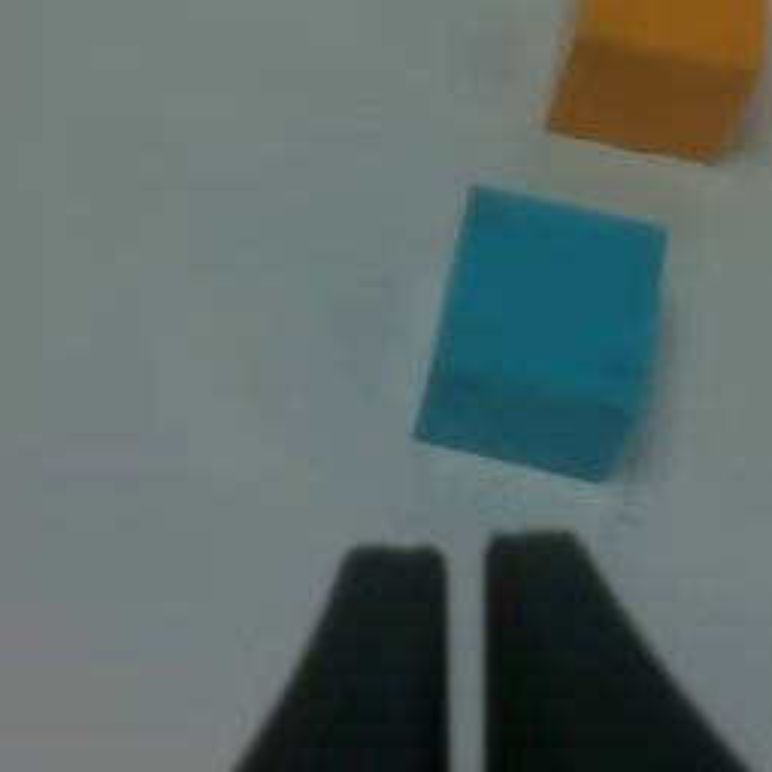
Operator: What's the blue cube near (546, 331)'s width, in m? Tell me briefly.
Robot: Something like 0.041m.
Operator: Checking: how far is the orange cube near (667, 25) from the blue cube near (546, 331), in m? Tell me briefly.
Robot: approx 0.078m
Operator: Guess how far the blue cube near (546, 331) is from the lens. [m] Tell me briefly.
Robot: Roughly 0.347m.
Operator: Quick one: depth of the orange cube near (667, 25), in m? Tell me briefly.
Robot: About 0.385m.
